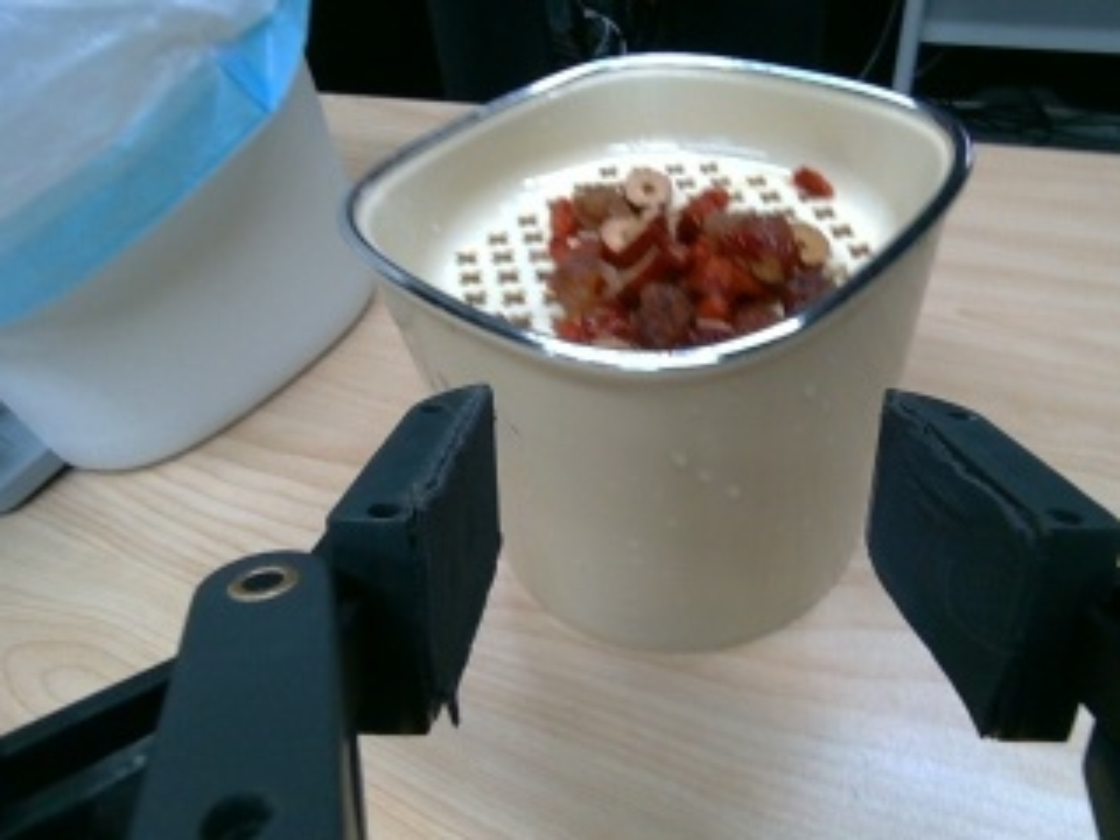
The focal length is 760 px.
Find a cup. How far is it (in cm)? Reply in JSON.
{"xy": [670, 421], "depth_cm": 15.6}
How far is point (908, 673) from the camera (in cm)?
22.5
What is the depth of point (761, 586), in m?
0.215
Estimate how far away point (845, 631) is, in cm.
23.7
